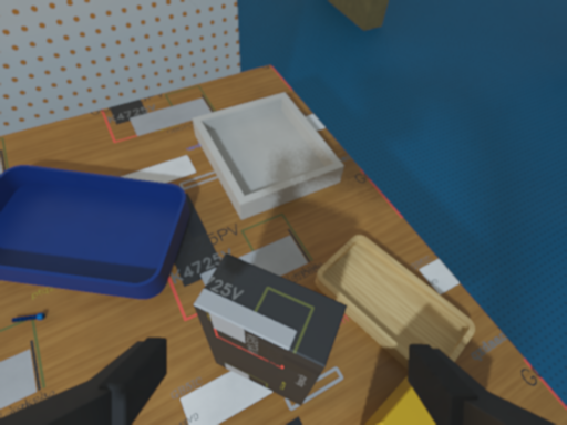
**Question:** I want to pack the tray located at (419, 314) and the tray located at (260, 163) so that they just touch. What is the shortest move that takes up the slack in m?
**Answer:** 0.073

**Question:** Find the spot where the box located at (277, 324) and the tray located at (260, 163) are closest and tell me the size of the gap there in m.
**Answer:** 0.108

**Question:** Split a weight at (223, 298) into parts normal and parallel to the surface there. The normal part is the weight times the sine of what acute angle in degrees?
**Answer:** 90

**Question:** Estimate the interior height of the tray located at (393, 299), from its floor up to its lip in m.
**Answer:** 0.010

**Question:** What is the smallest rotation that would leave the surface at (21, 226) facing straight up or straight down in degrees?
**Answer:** 0

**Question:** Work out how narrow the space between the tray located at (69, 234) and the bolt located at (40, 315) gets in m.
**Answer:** 0.023

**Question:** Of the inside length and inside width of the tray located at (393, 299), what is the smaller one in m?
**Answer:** 0.058

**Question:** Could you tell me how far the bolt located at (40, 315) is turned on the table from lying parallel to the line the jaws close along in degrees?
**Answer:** 11

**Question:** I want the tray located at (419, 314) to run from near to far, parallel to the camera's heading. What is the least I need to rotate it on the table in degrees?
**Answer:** 49

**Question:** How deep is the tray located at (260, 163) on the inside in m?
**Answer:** 0.019

